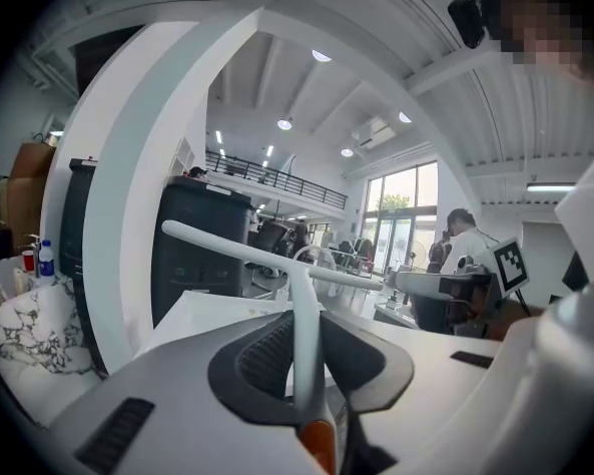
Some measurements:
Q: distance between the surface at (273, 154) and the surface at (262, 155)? 0.5m
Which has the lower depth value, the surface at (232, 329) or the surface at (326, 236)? the surface at (232, 329)
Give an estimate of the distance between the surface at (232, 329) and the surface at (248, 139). 7.1m
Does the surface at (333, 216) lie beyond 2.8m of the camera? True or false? true
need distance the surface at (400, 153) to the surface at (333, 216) 3.7m
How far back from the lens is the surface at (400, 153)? 4.0m
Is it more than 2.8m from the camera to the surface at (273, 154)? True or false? true
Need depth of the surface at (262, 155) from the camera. 6.2m
